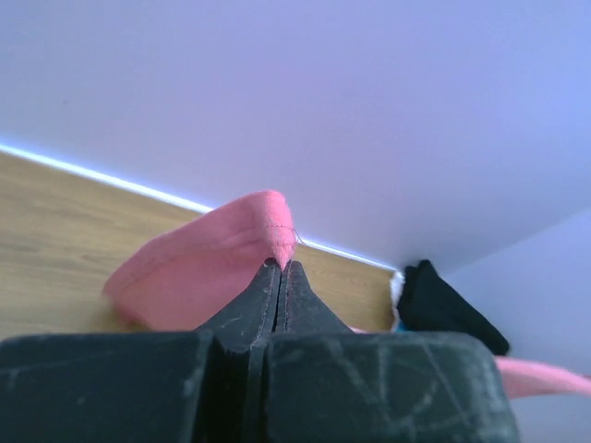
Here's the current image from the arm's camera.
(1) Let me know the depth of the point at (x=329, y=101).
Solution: About 53 cm
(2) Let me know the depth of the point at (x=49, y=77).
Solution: About 46 cm
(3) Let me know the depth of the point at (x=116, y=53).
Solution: About 44 cm
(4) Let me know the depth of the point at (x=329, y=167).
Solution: About 65 cm
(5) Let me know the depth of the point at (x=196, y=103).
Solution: About 52 cm
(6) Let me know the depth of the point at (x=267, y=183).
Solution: About 67 cm
